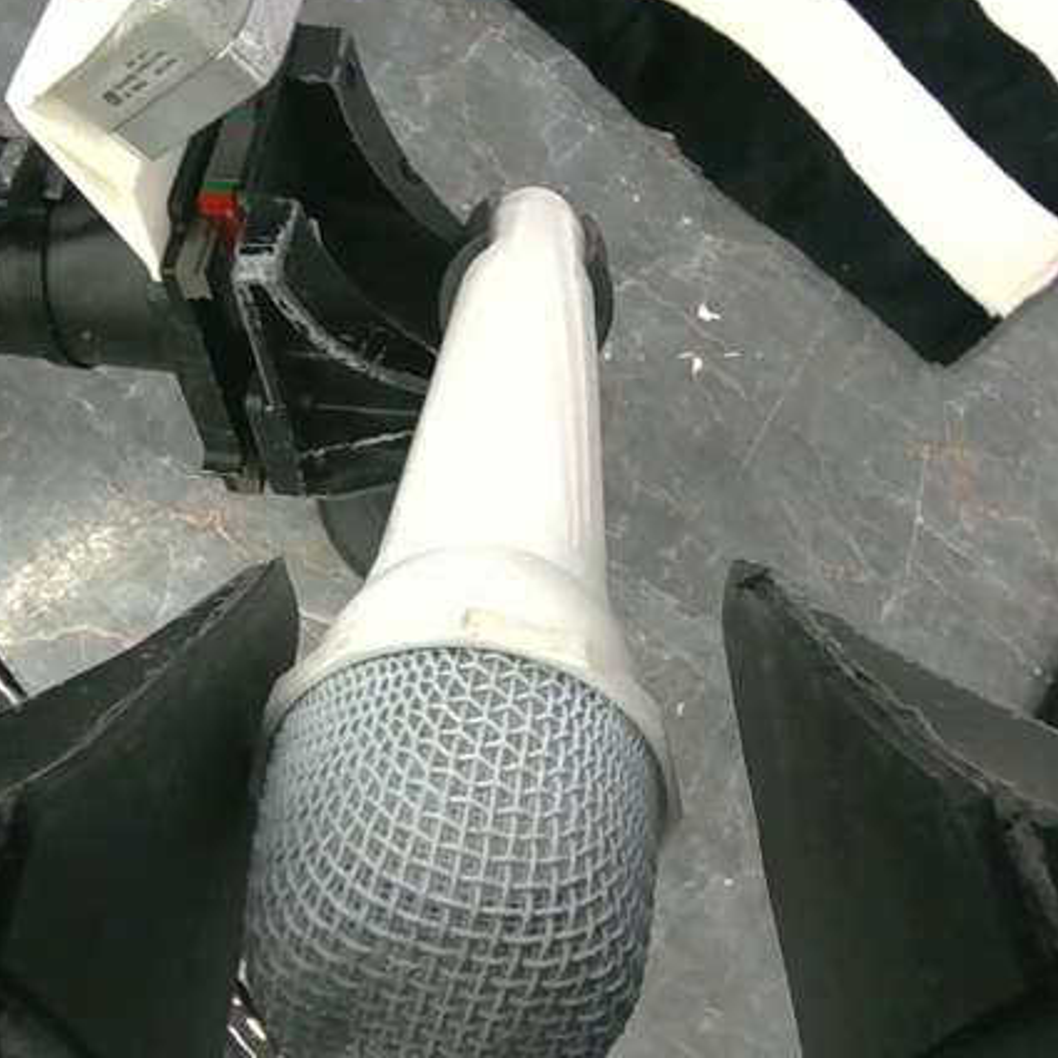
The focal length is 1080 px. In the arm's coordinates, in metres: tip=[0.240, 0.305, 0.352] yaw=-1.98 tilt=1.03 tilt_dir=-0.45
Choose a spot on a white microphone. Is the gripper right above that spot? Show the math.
White microphone: at (469, 790)
Going straight down, the gripper lands at: (508, 584)
Offset right in the picture ≈ -0.006 m
Offset up in the picture ≈ -0.020 m
Picture right, in the arm's axes = (cos(yaw), sin(yaw)) = (cos(-1.98), sin(-1.98)) = (-0.398, -0.917)
Picture up, in the arm's axes = (-sin(yaw), cos(yaw)) = (0.917, -0.398)
Move = offset right × picture right + offset up × picture up = -0.006 × (-0.398, -0.917) + (-0.020) × (0.917, -0.398) = (-0.016, 0.013) m
Goal = tip + move = (0.240, 0.305) + (-0.016, 0.013) = (0.224, 0.318) m
Distance to move = √((-0.016)² + 0.013²) = 0.021 m
Lined up (within 0.02 m)? 0.021 ≥ 0.02, so no
